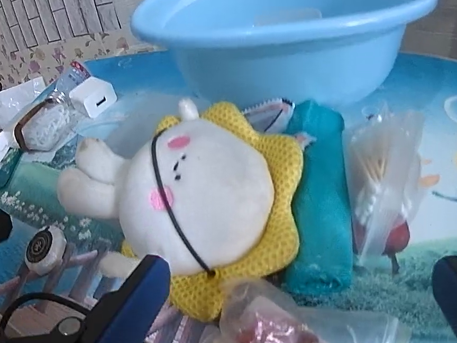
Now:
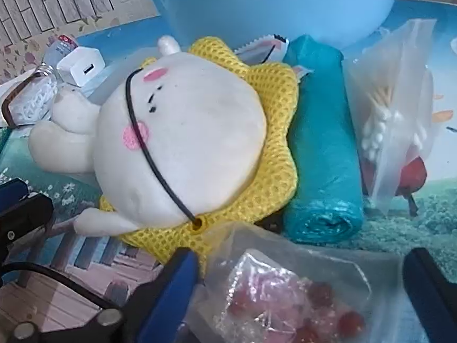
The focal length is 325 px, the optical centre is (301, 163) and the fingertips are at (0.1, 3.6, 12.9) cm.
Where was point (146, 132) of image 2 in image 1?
[172, 197]
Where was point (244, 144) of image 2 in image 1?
[255, 212]
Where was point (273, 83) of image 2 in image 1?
[281, 156]
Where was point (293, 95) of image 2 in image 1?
[299, 168]
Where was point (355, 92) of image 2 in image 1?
[352, 161]
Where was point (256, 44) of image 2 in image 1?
[265, 107]
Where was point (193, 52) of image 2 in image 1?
[210, 118]
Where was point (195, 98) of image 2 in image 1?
[215, 171]
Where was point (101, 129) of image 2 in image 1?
[129, 187]
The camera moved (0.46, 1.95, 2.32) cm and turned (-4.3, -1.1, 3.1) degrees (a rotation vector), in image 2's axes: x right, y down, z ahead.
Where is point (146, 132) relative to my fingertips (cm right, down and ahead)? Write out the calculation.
In image 1: (172, 197)
Lens distortion: too large to triangulate
Estimated depth ≈ 11.1 cm
Right of the camera ≈ -5.8 cm
Down from the camera ≈ -1.2 cm
Offset = (right, down, depth) - fingertips = (-5.8, -1.2, 11.1) - (0.1, 3.6, 12.9) = (-5.9, -4.8, -1.8) cm
Between the fingers? no
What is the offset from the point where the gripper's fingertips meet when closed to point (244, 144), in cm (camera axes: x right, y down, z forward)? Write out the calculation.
In image 1: (255, 212)
Lens distortion: small
Without the rotation = (255, 212) rotated by (4.3, 1.1, -3.1) degrees = (264, 189)
Shift in y = 189 - 144 = 45 px
Pixels from centre = 189 - 163 = 26 px
Depth = (focal length × move down - pixels from centre × move ahead) / shift = (325 × 1.95 - 26 × 2.32) / 45 = (633.75 - 60.32) / 45 = 573.43 / 45 = 12.7 cm
Right of the camera = (x - centre x) × depth / focal length = (244 - 301) × 12.7 / 325 = -2.2 cm
Down from the camera = (y - centre y) × depth / focal length = (144 - 163) × 12.7 / 325 = -0.7 cm
Offset = (right, down, depth) - fingertips = (-2.2, -0.7, 12.7) - (0.1, 3.6, 12.9) = (-2.3, -4.3, -0.2) cm
Between the fingers? no
